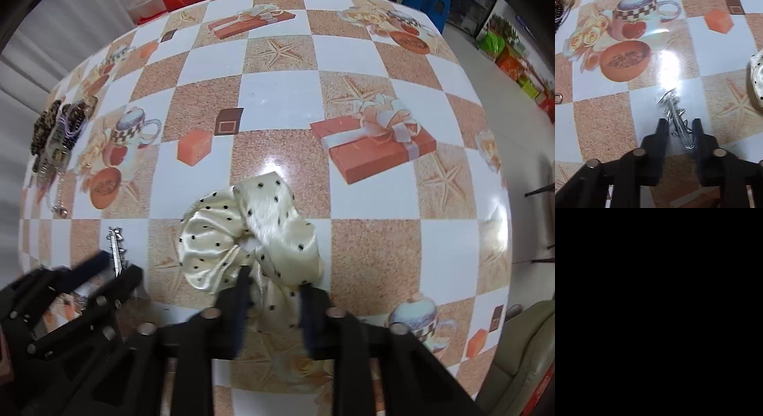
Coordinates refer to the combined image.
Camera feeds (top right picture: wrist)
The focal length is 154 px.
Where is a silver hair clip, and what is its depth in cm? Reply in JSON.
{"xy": [677, 120], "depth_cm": 12.9}
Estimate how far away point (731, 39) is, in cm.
14.6
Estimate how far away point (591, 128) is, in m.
0.127
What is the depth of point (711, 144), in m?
0.089
